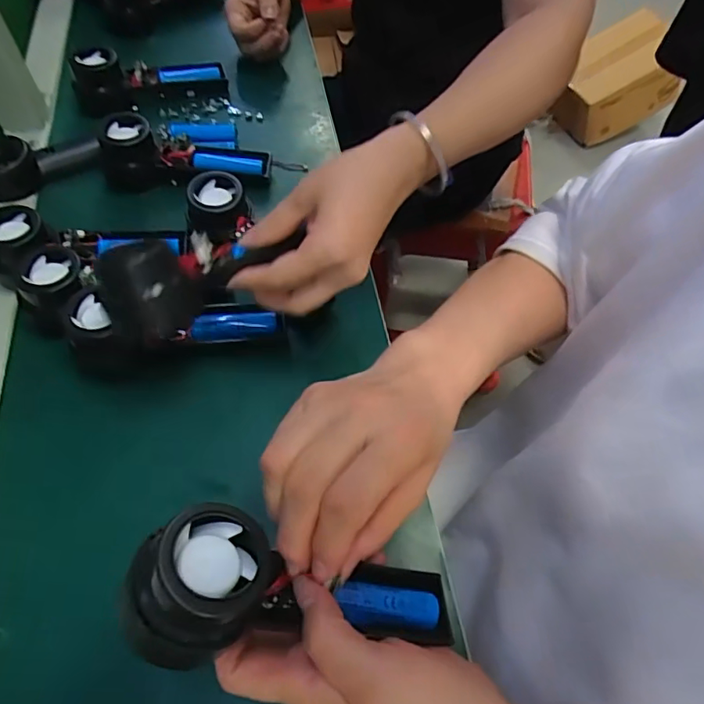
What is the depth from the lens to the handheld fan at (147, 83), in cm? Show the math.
Edge pixels: (72, 87), (221, 64)
Physical span across the line of sight ≈ 16.6 cm
Apparent span = √((221 - 72)² + (87 - 64)²) = 151 px
Focal length ≈ 540 px
Depth = focal length × physical span / apparent span = 540 × 16.6 / 151 = 59.4 cm
